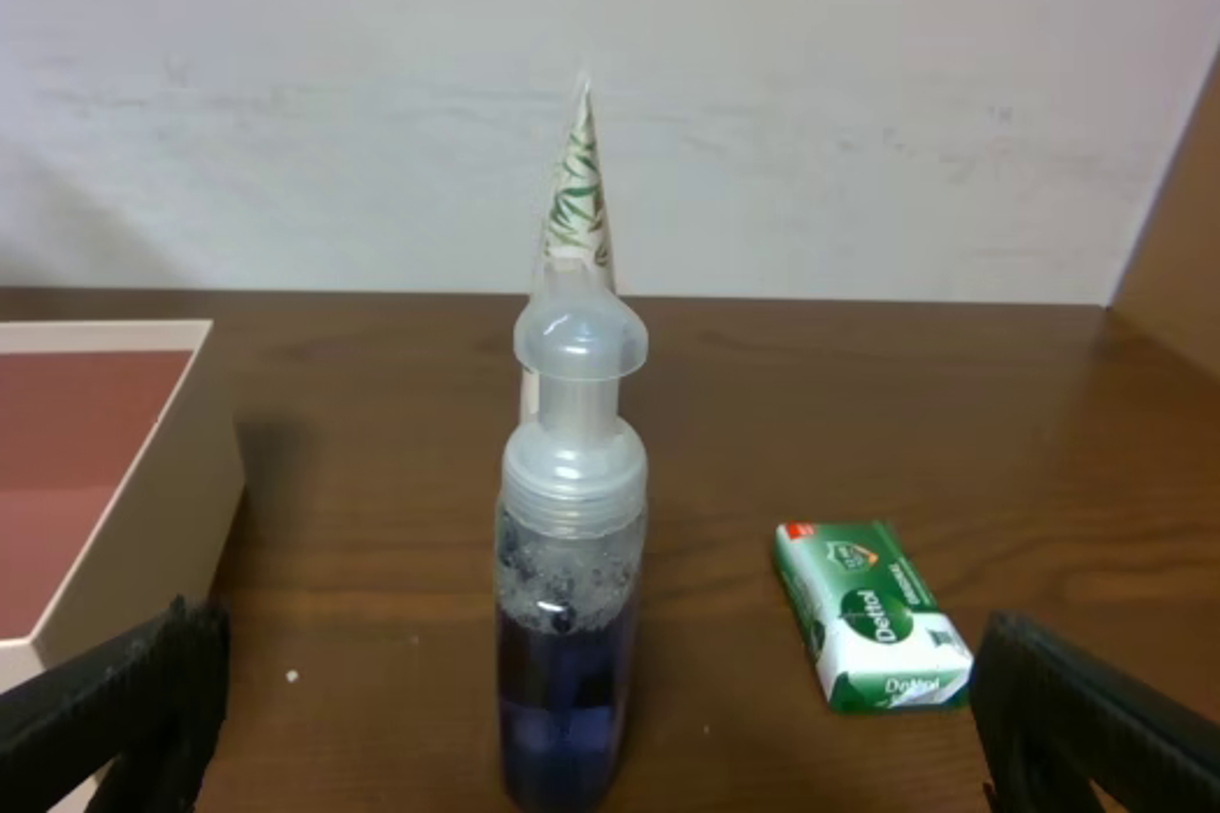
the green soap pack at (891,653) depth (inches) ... 11
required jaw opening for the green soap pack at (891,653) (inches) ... 2
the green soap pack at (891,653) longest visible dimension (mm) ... 85
